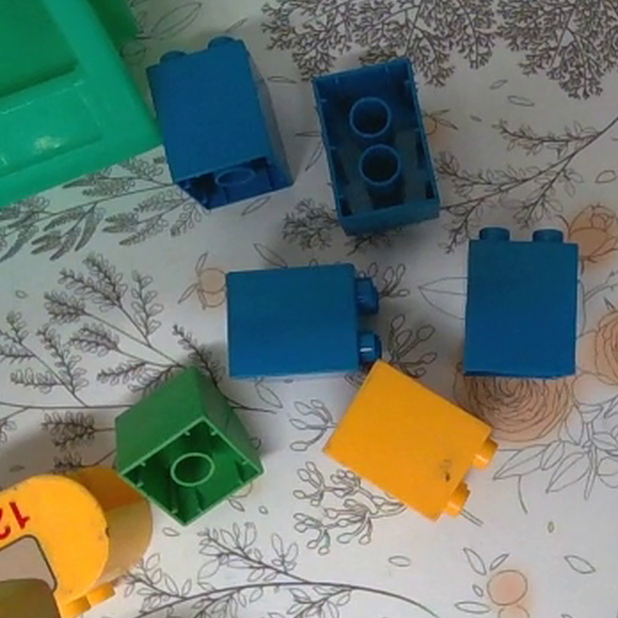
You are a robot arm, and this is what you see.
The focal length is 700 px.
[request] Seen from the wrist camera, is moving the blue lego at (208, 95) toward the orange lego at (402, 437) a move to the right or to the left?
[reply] right
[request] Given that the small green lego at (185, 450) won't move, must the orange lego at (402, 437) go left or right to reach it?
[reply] left
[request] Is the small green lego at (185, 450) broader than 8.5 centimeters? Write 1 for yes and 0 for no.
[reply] 0
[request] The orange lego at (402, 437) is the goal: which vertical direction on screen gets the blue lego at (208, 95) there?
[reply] down
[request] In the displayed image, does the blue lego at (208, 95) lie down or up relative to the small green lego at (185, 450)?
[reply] up
